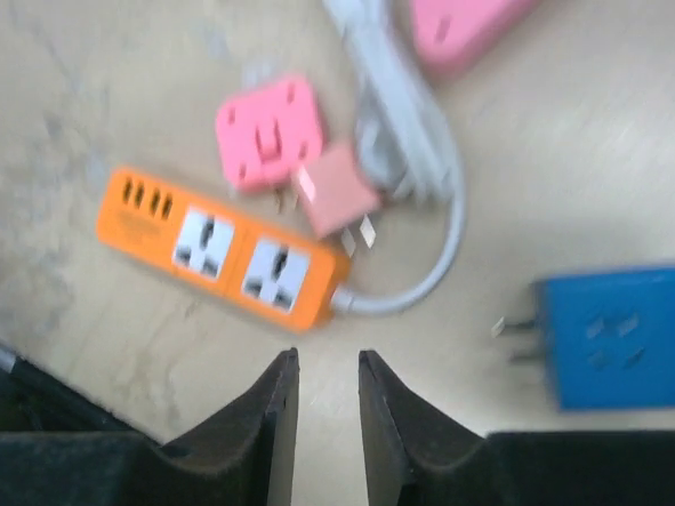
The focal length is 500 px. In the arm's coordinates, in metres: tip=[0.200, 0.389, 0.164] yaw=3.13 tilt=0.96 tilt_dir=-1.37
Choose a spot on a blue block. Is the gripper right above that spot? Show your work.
Blue block: pixel (620, 316)
Going straight down, the gripper lands at: (405, 355)
Gap right in the picture ≈ 0.099 m
Gap up in the picture ≈ 0.017 m
Picture right, in the arm's axes = (cos(yaw), sin(yaw)) = (cos(3.13), sin(3.13)) = (-1.000, 0.012)
Picture up, in the arm's axes = (-sin(yaw), cos(yaw)) = (-0.012, -1.000)
Move = gap right × picture right + gap up × picture up = 0.099 × (-1.000, 0.012) + 0.017 × (-0.012, -1.000) = (-0.099, -0.016) m
Goal = tip + move = (0.200, 0.389) + (-0.099, -0.016) = (0.101, 0.373) m
Length of the move = √((-0.099)² + (-0.016)²) = 0.100 m
Lined up (within 0.02 m)? 0.100 ≥ 0.02, so no
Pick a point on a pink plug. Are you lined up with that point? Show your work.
Pink plug: pixel (267, 120)
Going straight down, the gripper lands at: (405, 355)
Gap right in the picture ≈ -0.077 m
Gap up in the picture ≈ 0.139 m
Picture right, in the arm's axes = (cos(yaw), sin(yaw)) = (cos(3.13), sin(3.13)) = (-1.000, 0.012)
Picture up, in the arm's axes = (-sin(yaw), cos(yaw)) = (-0.012, -1.000)
Move = gap right × picture right + gap up × picture up = -0.077 × (-1.000, 0.012) + 0.139 × (-0.012, -1.000) = (0.075, -0.140) m
Goal = tip + move = (0.200, 0.389) + (0.075, -0.140) = (0.275, 0.249) m
Length of the move = √(0.075² + (-0.140)²) = 0.159 m
Lined up (within 0.02 m)? 0.159 ≥ 0.02, so no
